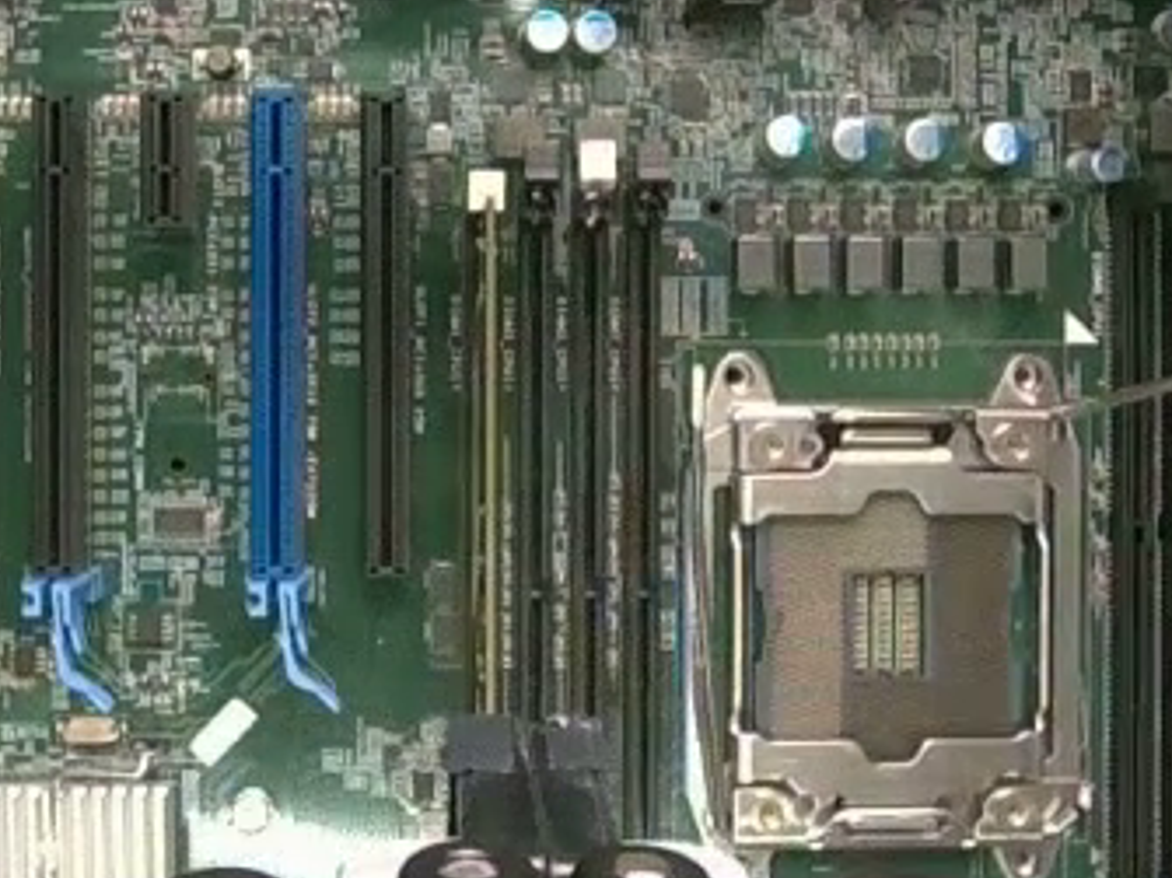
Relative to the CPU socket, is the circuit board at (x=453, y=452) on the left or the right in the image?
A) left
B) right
A)
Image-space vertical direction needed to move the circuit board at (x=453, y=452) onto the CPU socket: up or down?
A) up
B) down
B)
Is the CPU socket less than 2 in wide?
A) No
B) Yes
A)
